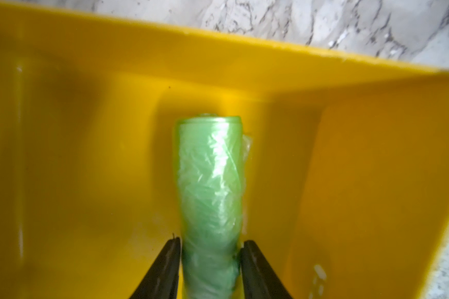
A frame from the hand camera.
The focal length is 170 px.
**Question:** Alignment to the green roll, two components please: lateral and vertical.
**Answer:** Go 0.2cm to the right and 1.9cm up.

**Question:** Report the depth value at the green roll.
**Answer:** Roughly 7.6cm.

